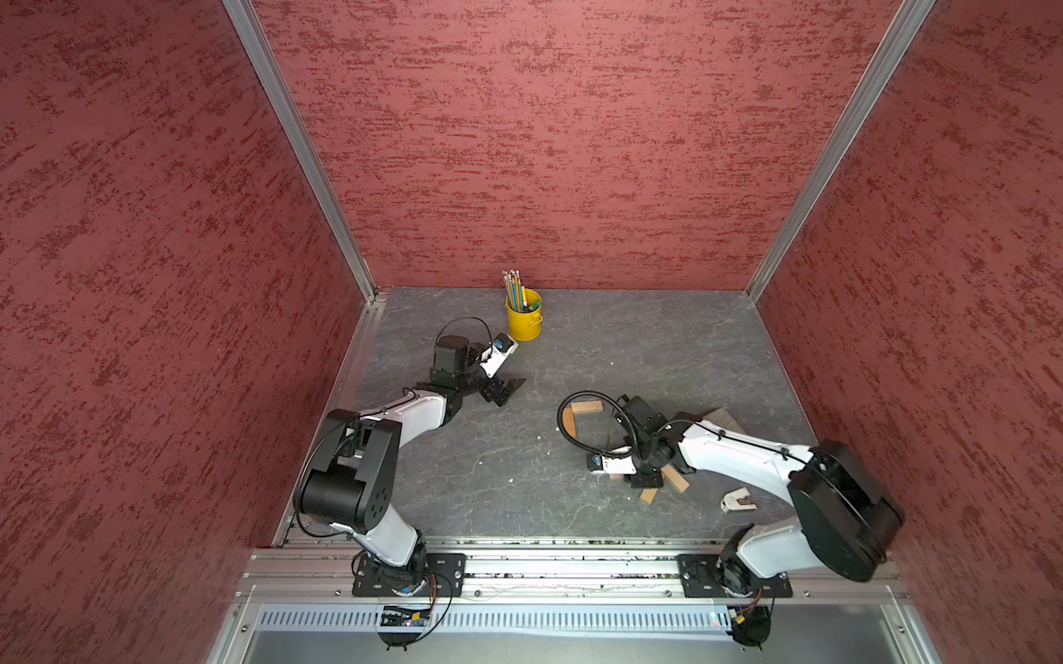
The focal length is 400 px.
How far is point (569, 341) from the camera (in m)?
1.118
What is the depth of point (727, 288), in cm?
126.8
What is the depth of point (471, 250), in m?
1.150
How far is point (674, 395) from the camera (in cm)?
101.6
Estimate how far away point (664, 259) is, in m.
1.175
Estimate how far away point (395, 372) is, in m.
1.048
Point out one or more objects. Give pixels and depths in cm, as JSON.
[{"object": "yellow metal pencil bucket", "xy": [524, 327], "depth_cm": 107.7}, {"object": "small white plastic clip", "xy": [738, 499], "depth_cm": 83.2}, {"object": "bundle of coloured pencils", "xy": [516, 292], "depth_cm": 104.4}]
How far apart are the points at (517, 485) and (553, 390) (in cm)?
25.0
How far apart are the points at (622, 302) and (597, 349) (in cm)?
20.1
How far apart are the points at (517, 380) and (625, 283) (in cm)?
55.4
